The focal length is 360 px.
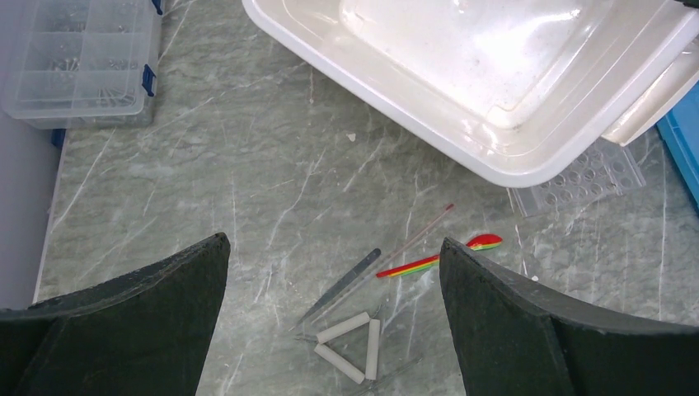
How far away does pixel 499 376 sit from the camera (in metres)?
0.089

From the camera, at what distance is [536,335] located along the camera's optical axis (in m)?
0.072

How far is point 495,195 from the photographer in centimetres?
41.4

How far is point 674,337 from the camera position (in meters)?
0.043

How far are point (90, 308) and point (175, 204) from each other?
341 millimetres

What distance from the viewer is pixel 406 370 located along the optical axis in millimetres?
349

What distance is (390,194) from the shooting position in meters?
0.405

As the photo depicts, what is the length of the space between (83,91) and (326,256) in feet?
1.029

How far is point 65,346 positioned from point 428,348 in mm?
344

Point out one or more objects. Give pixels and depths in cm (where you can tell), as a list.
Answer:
- metal triangle [342,327]: 34.9 cm
- rainbow spoon [437,260]

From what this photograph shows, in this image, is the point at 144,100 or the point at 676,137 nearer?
the point at 144,100

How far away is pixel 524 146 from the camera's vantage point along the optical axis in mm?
317

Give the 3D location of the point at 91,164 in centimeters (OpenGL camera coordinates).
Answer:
(-28.8, 4.0, -39.3)

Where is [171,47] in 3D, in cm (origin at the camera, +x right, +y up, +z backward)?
(-22.5, 19.4, -44.7)

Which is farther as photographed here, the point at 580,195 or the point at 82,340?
the point at 580,195

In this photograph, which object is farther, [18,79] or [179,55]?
[179,55]

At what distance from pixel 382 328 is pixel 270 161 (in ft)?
0.718

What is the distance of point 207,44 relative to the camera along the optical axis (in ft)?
1.482
